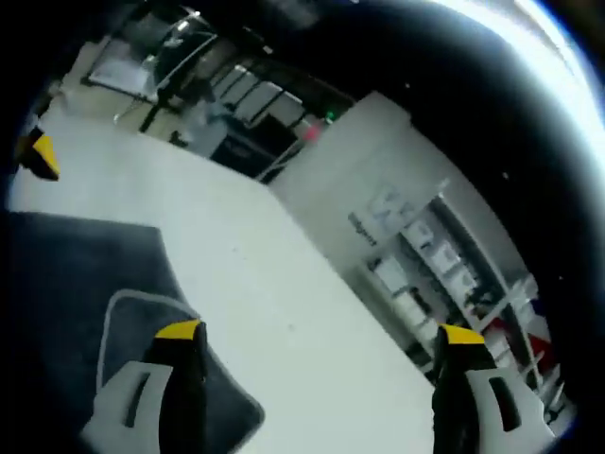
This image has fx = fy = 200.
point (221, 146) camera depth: 190.5 centimetres
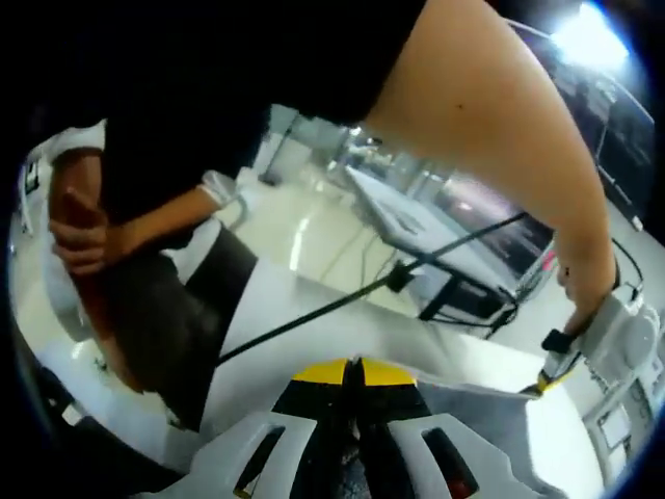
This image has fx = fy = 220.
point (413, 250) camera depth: 19.6 centimetres
